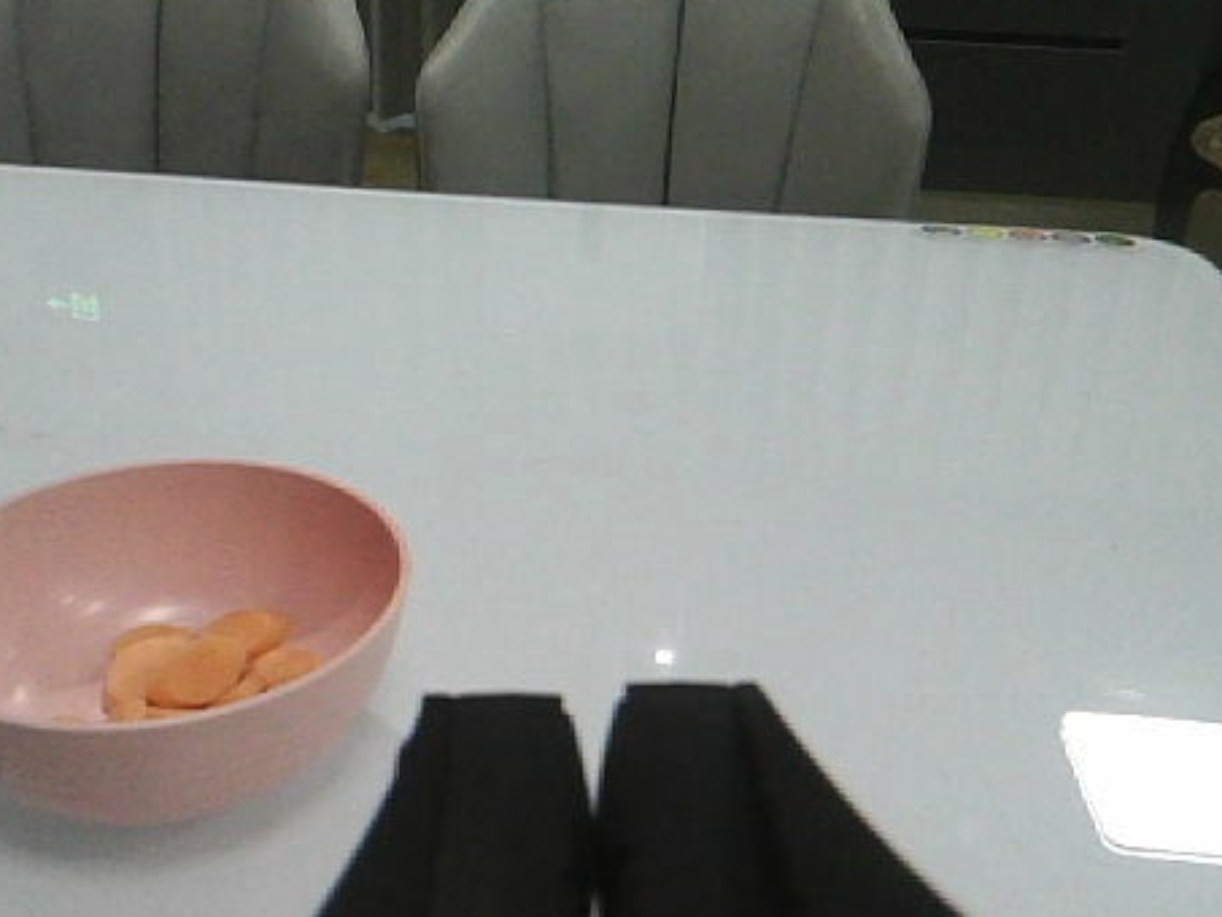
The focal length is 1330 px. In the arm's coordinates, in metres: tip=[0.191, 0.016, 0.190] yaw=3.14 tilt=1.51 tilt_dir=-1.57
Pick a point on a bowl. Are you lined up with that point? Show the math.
Bowl: pixel (9, 616)
Where the gripper would land, going straight down: below the image
Error right in the image ≈ -0.159 m
Error up in the image ≈ 0.223 m
Image right, in the arm's axes = (cos(yaw), sin(yaw)) = (cos(3.14), sin(3.14)) = (-1.000, 0.002)
Image up, in the arm's axes = (-sin(yaw), cos(yaw)) = (-0.002, -1.000)
Move = error right × image right + error up × image up = -0.159 × (-1.000, 0.002) + 0.223 × (-0.002, -1.000) = (0.159, -0.223) m
New position = tip + move = (0.191, 0.016) + (0.159, -0.223) = (0.350, -0.207) m
Distance to move = √(0.159² + (-0.223)²) = 0.274 m
Lined up (within 0.02 m)? 0.274 ≥ 0.02, so no
